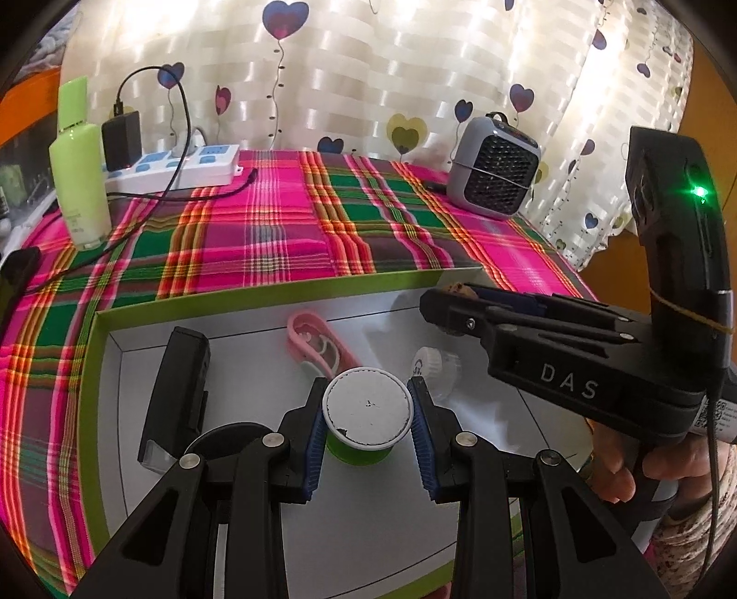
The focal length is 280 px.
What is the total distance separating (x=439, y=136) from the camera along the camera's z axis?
1.375ft

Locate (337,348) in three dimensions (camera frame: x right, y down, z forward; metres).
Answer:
(-0.015, 0.018, 0.141)

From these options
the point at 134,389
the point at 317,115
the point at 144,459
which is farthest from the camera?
the point at 317,115

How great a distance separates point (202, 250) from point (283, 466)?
17.4 centimetres

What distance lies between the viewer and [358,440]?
0.089 meters

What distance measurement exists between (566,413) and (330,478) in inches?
6.85

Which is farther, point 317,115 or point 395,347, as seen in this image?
point 317,115

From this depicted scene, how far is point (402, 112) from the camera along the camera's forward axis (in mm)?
388

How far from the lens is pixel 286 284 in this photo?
0.438ft

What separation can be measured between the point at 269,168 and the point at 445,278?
0.259 meters

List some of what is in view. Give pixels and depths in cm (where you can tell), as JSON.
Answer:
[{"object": "black rectangular block", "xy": [178, 383], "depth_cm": 9.5}, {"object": "pink plastic clip", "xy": [316, 346], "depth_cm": 13.8}, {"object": "small clear cap", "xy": [433, 364]}, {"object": "white power strip", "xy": [184, 168], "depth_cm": 22.1}, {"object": "pale green plastic bottle", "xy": [81, 171]}]

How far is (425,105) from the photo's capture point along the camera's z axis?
0.376 meters

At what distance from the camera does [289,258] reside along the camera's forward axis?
0.653 ft

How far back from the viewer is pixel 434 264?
235mm

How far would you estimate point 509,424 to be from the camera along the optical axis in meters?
0.151

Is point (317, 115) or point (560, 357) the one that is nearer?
point (560, 357)

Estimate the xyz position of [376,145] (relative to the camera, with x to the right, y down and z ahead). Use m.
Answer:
(0.014, -0.288, 0.428)

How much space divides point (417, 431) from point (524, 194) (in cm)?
36.3
